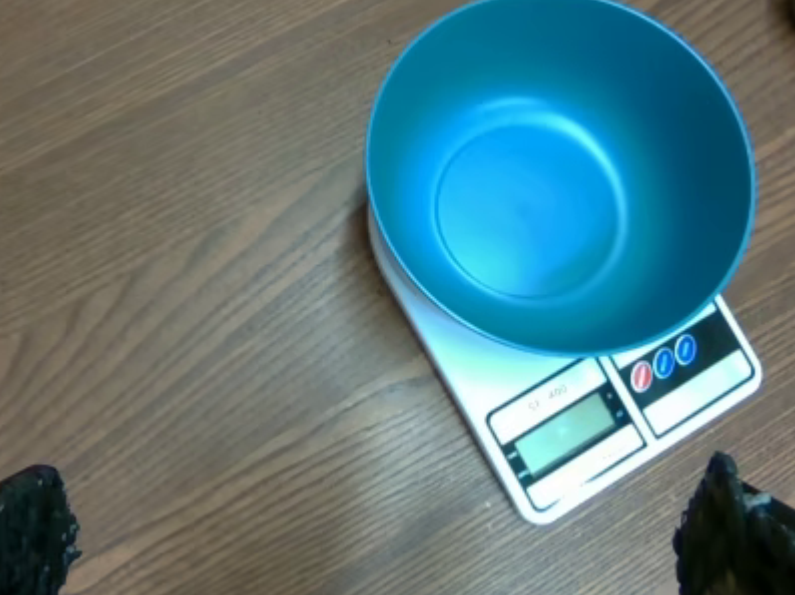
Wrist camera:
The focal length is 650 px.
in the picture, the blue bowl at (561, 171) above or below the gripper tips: above
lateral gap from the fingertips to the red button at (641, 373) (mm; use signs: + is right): 132
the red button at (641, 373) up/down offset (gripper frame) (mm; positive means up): -123
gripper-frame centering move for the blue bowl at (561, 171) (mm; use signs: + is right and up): 91, -30
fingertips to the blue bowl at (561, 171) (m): 0.277
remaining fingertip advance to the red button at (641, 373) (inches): 8.3
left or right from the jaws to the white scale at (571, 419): right
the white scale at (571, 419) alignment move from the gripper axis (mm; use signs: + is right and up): 93, -140
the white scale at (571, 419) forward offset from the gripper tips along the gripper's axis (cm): 19.3
